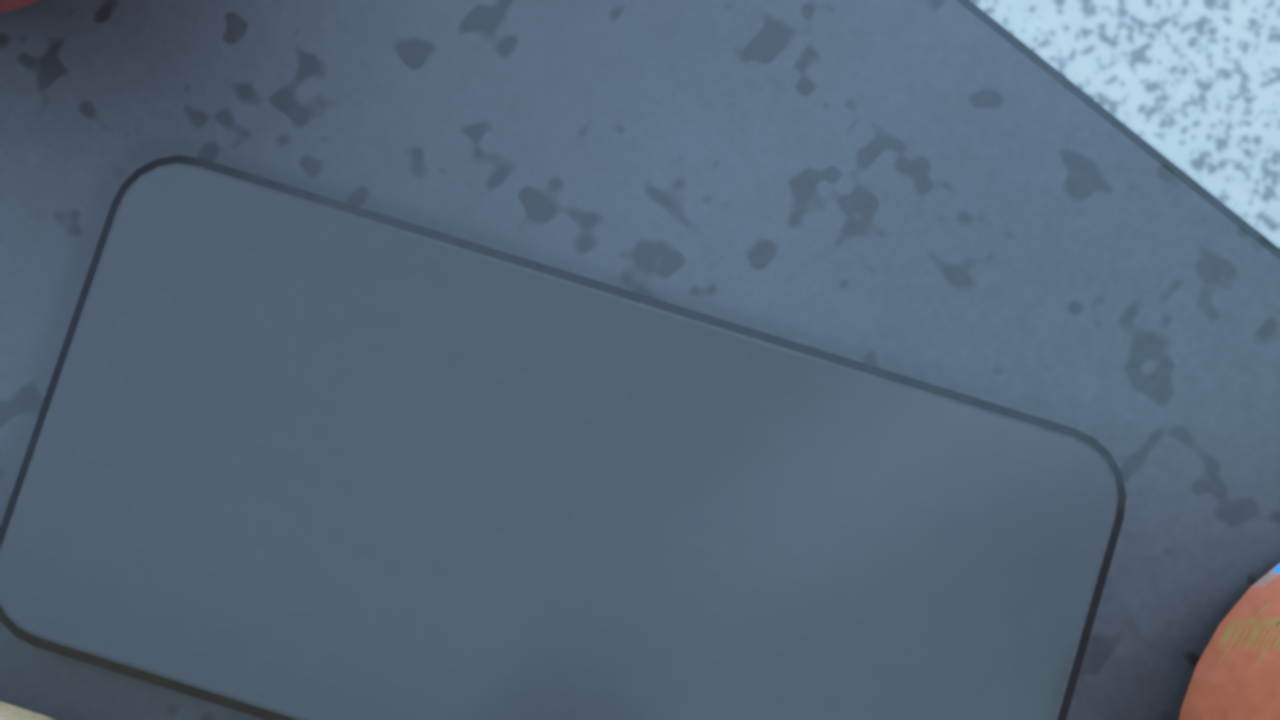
Measured from the camera, the spot at [1269, 685] is 29.2 cm away.
The vector from the spot at [928, 698] to the spot at [1269, 685] has a length of 5.4 cm.
The camera's distance to the spot at [175, 655] comes out to 32.9 cm.
Between the spot at [1078, 44] and the spot at [999, 219], the lens is nearest to the spot at [999, 219].
As far as I can tell, the spot at [0, 550] is 33.1 cm from the camera.
The spot at [928, 698] has a depth from the camera of 32.9 cm.
The spot at [453, 97] sits 34.8 cm from the camera.
